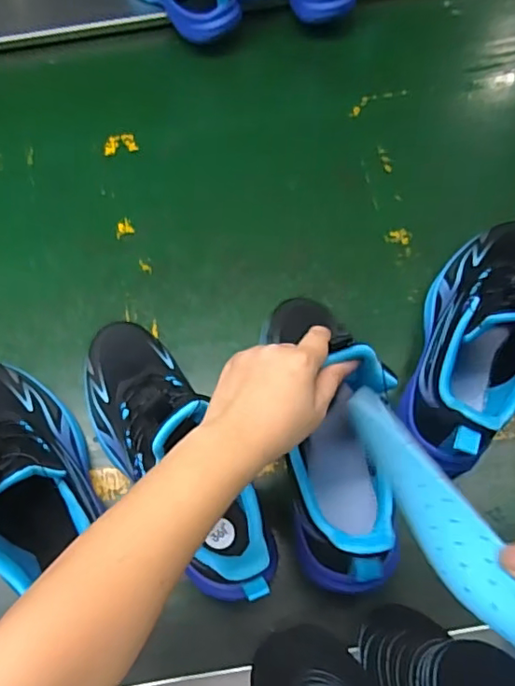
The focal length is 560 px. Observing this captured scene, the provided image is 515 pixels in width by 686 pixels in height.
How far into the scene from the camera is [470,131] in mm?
750

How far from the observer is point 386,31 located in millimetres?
847

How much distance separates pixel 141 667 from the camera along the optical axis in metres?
0.44

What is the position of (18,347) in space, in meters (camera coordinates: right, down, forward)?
(-0.257, 0.006, 0.577)

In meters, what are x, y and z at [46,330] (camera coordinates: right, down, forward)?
(-0.230, -0.012, 0.590)

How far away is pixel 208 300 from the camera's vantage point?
62.2cm

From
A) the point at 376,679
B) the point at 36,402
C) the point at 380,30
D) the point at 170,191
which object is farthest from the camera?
the point at 380,30

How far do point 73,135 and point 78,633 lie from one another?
651mm

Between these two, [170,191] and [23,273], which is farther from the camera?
[170,191]

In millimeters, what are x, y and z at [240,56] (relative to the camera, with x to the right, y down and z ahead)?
(-28, -395, 829)

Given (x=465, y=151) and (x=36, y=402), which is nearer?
(x=36, y=402)

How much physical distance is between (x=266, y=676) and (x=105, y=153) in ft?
2.02

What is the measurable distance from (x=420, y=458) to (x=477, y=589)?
0.07 metres

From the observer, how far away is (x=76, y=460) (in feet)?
1.57

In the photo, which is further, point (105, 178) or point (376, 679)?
point (105, 178)

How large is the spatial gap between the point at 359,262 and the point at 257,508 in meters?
0.34

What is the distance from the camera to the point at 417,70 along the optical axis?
2.621 feet

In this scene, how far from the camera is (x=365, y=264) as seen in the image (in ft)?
2.16

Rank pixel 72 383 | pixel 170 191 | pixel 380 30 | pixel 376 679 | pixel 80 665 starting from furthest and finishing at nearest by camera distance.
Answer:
1. pixel 380 30
2. pixel 170 191
3. pixel 72 383
4. pixel 376 679
5. pixel 80 665

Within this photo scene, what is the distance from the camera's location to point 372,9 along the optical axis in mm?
873

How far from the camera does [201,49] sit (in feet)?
2.69

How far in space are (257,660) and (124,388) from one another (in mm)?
258

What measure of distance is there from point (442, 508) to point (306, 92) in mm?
663
